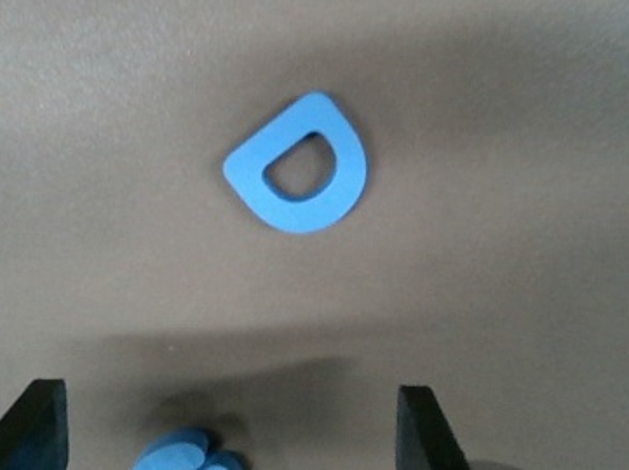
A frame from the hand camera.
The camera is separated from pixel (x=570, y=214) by 18.3 cm.
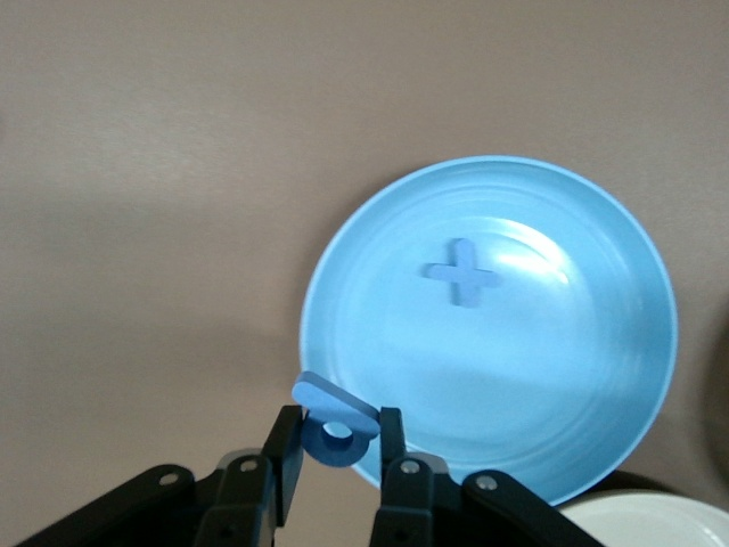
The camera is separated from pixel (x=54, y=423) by 27.1 cm.
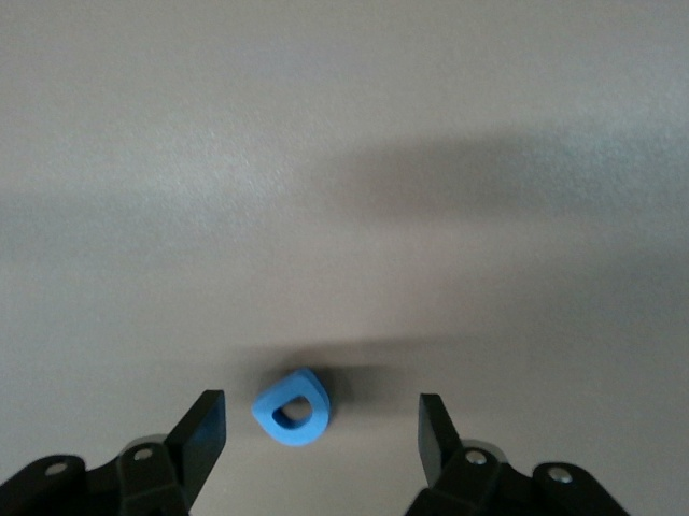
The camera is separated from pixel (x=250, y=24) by 19.0 cm.
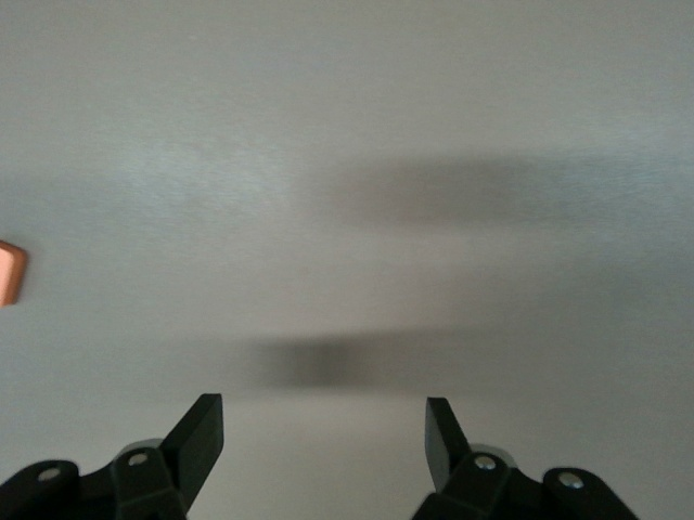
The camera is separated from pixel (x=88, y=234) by 20.7 cm.
